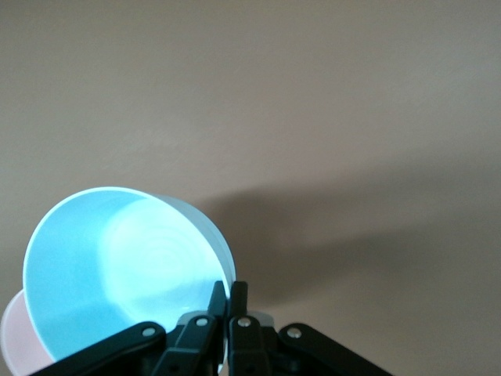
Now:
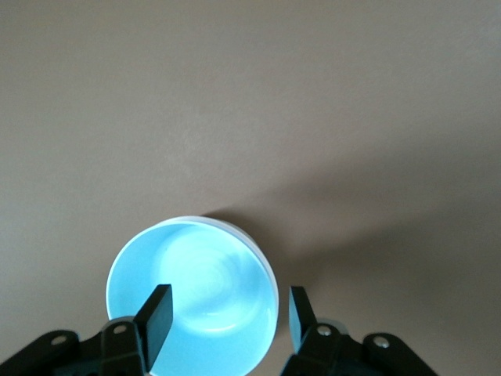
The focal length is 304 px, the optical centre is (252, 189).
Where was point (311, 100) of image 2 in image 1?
[182, 180]
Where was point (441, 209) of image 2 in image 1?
[269, 277]
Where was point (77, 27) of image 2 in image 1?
out of view
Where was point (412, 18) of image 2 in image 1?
[262, 131]
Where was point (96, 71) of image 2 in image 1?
[12, 126]
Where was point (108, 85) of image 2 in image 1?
[21, 139]
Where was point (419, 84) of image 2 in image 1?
[263, 181]
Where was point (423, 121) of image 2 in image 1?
[263, 209]
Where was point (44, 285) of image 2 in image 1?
out of view
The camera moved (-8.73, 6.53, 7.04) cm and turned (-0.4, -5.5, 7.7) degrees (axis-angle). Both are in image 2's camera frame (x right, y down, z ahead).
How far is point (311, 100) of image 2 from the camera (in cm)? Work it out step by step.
Match in image 1: (182, 180)
Lens distortion: small
Corrected for the turn = (182, 180) rotated by (0.4, 5.5, -7.7) degrees = (211, 185)
Disparity in x = 211 − 311 = -100 px
Pixels from centre = 211 − 252 = -41 px
Depth = (focal length × move right − pixels from centre × move ahead) ÷ disparity = (304 × (-8.73) − (-41) × 7.04) ÷ (-100) = (-2653.92 − (-288.64)) ÷ (-100) = -2365.28 ÷ (-100) = 23.7 cm
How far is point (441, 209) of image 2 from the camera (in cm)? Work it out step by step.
Match in image 1: (269, 277)
Lens distortion: small
Corrected for the turn = (269, 277) rotated by (0.4, 5.5, -7.7) degrees = (310, 271)
Disparity in x = 310 − 441 = -131 px
Pixels from centre = 310 − 252 = 58 px
Depth = (focal length × move right − pixels from centre × move ahead) ÷ disparity = (304 × (-8.73) − 58 × 7.04) ÷ (-131) = (-2653.92 − 408.32) ÷ (-131) = -3062.24 ÷ (-131) = 23.4 cm
